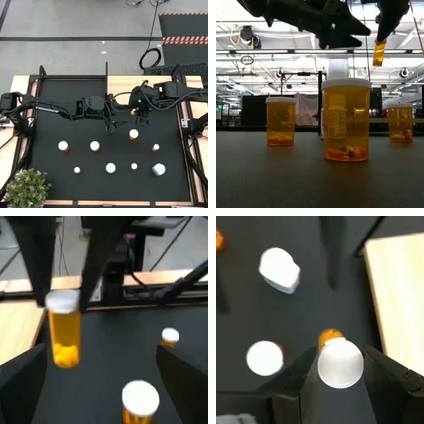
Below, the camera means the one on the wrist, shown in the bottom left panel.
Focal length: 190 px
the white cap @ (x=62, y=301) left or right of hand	left
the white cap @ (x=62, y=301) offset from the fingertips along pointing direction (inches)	1.0
